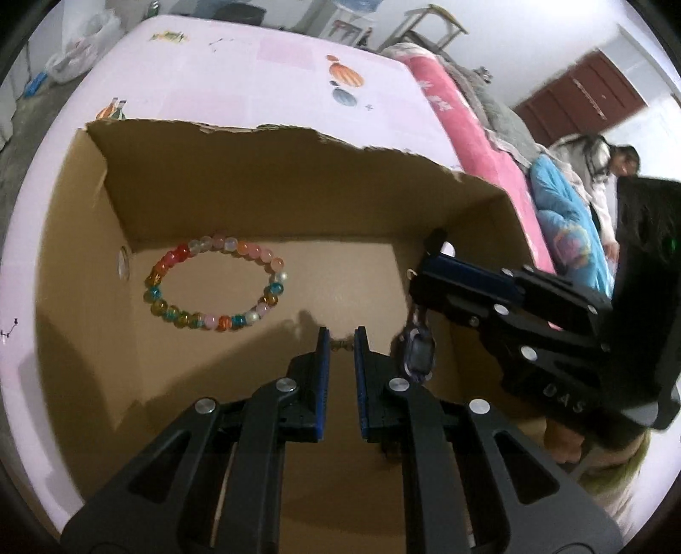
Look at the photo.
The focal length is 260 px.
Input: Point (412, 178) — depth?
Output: Around 15.4 cm
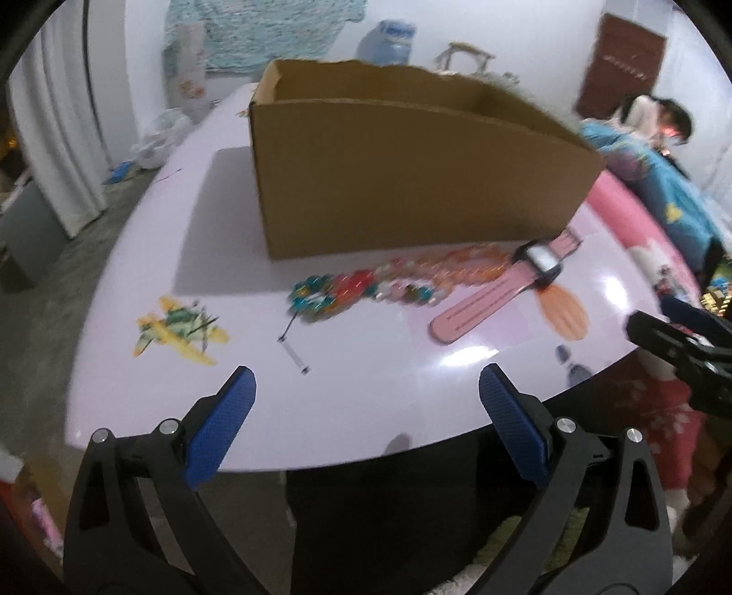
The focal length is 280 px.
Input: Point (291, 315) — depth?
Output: Around 16.6 cm
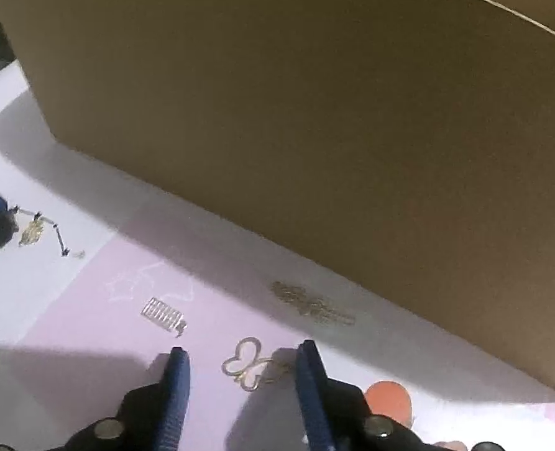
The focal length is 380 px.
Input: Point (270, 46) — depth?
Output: Around 7.9 cm
